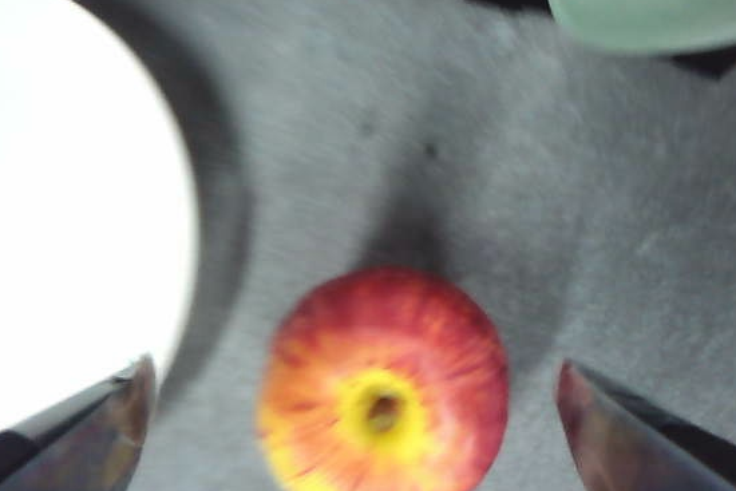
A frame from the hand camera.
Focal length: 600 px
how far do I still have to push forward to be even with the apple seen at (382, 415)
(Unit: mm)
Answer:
14
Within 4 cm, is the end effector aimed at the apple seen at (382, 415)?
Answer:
yes
